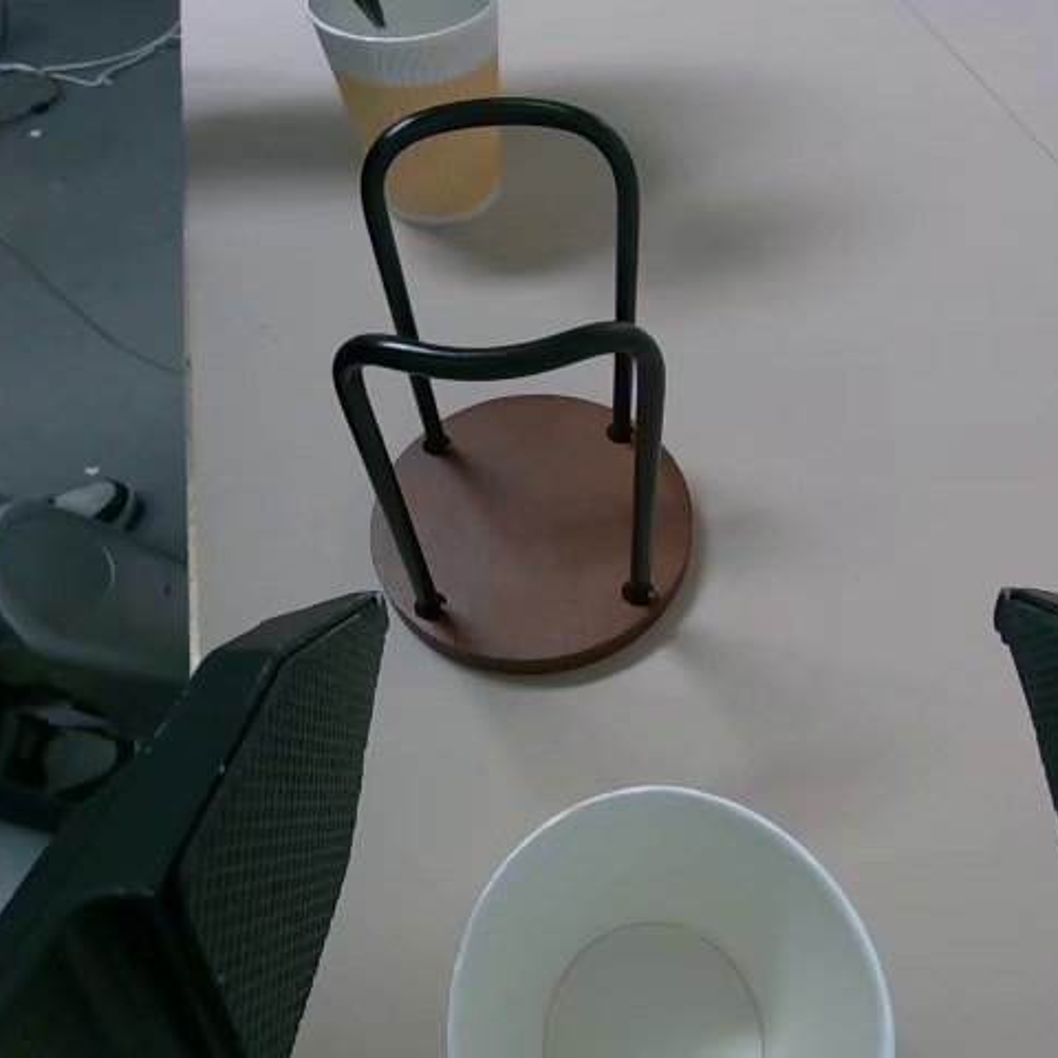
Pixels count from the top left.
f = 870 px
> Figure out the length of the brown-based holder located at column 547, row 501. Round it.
Roughly 16cm at its longest.
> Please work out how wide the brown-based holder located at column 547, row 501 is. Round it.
Somewhere near 7cm.
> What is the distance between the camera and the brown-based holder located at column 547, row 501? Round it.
Around 29cm.
